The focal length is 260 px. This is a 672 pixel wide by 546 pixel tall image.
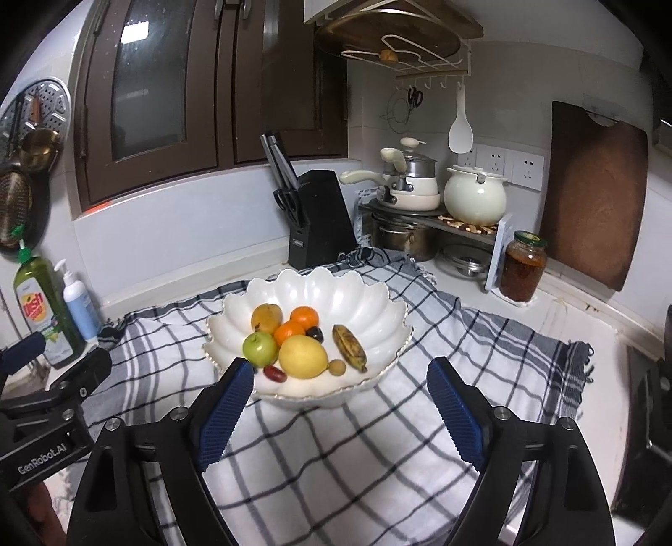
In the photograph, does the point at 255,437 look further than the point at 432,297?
No

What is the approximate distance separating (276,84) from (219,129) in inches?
7.96

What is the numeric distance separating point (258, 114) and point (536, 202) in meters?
0.735

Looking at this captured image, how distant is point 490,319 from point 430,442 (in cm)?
27.0

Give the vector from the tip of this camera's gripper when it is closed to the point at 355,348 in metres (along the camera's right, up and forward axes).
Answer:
(0.020, -0.043, 0.211)

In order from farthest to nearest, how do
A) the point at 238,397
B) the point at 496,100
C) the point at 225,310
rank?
the point at 496,100, the point at 225,310, the point at 238,397

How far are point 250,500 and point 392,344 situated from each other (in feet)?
0.863

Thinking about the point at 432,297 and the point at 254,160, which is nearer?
the point at 432,297

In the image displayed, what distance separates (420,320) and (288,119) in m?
0.604

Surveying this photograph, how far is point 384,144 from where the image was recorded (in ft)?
2.310

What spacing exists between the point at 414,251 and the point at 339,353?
378 mm

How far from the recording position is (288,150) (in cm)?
62.7

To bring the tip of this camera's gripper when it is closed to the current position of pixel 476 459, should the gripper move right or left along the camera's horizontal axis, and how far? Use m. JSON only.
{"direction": "right", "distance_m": 0.041}

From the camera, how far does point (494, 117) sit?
0.473 meters

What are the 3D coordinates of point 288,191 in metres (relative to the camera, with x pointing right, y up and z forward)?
(-0.106, 0.201, 0.503)

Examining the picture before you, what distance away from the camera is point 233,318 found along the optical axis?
384 mm

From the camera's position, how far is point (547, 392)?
271 millimetres

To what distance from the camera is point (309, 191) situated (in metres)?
0.513

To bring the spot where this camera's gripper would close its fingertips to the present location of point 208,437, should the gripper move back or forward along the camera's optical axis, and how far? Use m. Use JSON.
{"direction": "back", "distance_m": 0.064}

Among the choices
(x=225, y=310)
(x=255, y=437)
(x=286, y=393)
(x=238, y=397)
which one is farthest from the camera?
(x=225, y=310)

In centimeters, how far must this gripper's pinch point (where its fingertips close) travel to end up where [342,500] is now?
17.9

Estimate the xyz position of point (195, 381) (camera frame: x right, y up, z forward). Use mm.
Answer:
(-209, -134, 316)

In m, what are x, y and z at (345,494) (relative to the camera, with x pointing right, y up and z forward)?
(0.005, -0.202, 0.195)

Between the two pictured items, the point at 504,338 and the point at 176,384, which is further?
the point at 504,338

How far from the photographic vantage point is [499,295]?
0.509 m

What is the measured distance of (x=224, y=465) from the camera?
0.701ft

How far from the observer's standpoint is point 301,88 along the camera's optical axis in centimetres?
55.6
